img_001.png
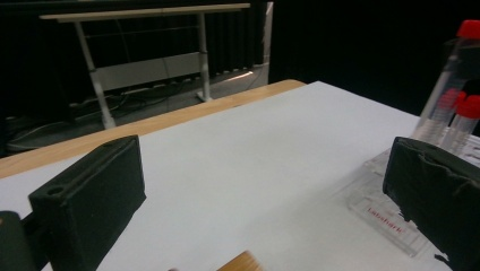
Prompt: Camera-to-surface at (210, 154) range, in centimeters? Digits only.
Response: 39.5

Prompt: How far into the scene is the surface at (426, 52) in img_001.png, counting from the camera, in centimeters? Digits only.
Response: 81.9

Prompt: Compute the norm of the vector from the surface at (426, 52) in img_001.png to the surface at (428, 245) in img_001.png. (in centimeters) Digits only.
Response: 80.8

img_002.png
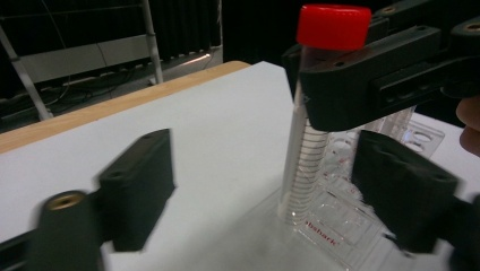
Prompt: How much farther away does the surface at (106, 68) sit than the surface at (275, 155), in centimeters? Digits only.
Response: 166.5

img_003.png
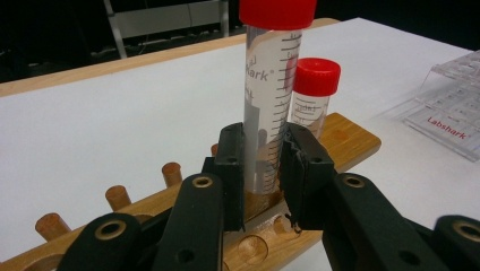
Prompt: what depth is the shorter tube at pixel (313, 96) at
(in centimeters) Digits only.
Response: 10.4

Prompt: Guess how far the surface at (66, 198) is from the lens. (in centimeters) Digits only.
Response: 20.8

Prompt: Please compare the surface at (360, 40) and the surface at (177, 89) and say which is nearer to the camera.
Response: surface at (177, 89)

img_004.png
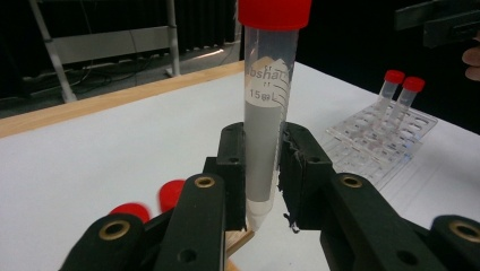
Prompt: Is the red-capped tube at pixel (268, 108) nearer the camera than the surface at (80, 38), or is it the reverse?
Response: red-capped tube at pixel (268, 108)

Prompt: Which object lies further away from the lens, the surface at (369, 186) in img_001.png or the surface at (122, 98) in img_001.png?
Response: surface at (122, 98) in img_001.png

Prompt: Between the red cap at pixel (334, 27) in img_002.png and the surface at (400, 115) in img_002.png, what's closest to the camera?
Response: red cap at pixel (334, 27) in img_002.png

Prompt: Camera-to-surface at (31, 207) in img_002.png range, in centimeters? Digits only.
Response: 25.5

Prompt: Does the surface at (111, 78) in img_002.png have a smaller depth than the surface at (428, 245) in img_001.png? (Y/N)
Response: N

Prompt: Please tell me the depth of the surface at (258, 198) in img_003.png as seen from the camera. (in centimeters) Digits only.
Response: 9.7

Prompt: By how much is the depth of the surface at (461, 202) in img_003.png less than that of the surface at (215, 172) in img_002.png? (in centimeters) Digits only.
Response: 9.3

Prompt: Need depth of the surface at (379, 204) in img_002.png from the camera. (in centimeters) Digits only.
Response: 8.0

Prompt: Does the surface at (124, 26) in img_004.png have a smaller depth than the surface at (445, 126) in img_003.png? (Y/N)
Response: N

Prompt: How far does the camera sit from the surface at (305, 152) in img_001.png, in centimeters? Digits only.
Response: 40.0

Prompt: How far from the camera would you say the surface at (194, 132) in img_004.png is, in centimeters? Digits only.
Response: 39.0

